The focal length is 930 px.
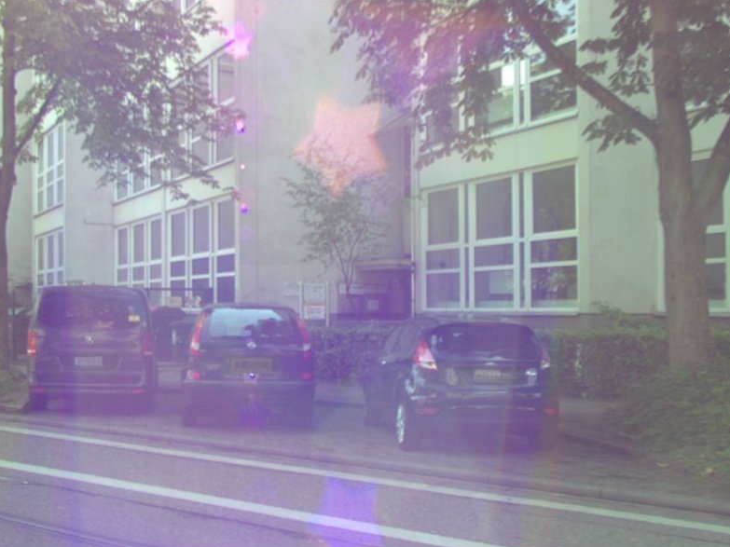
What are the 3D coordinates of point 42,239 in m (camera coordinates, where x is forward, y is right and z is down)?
(34.10, -12.23, -1.26)

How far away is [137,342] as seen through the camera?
1295cm

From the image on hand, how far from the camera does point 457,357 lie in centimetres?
959

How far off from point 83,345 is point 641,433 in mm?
7275

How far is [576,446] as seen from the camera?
1076 centimetres

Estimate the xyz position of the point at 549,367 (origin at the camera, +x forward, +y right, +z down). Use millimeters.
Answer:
(9834, 1850, 934)

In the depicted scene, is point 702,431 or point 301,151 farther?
point 301,151

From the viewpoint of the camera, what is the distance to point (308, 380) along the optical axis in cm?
1135

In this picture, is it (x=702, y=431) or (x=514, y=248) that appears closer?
(x=702, y=431)

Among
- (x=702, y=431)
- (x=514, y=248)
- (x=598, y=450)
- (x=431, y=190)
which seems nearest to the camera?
(x=702, y=431)

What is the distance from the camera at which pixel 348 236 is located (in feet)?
78.6

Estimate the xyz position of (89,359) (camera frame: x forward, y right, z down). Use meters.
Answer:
(12.74, -3.89, 1.17)

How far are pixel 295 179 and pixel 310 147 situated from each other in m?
2.91

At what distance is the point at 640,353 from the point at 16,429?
986 centimetres

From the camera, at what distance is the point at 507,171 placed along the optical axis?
20.2m

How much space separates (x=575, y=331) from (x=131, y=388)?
771 cm

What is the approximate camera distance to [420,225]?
22.7 meters

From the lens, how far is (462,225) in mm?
23357

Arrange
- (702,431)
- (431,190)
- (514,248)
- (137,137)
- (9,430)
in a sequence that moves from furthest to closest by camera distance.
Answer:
1. (514,248)
2. (431,190)
3. (137,137)
4. (9,430)
5. (702,431)

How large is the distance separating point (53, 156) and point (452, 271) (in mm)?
17682

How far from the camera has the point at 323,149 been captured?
20580mm

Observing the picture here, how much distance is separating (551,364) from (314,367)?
9.53ft
